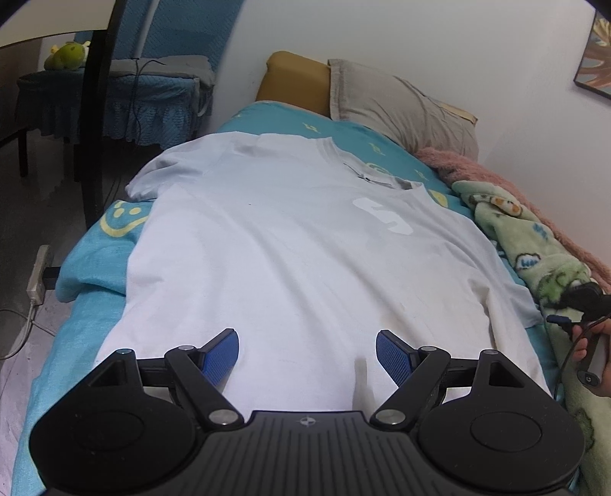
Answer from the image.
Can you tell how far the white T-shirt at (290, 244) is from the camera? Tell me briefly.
The white T-shirt at (290, 244) sits 9.7 in from the camera.
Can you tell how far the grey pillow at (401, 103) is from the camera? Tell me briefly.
The grey pillow at (401, 103) sits 33.1 in from the camera.
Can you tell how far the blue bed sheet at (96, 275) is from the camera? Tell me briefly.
The blue bed sheet at (96, 275) sits 6.9 in from the camera.
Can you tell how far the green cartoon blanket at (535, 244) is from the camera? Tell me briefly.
The green cartoon blanket at (535, 244) sits 21.7 in from the camera.
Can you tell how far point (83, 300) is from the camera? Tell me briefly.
Point (83, 300) sits 6.8 in from the camera.
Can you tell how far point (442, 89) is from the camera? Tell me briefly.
Point (442, 89) sits 37.6 in from the camera.
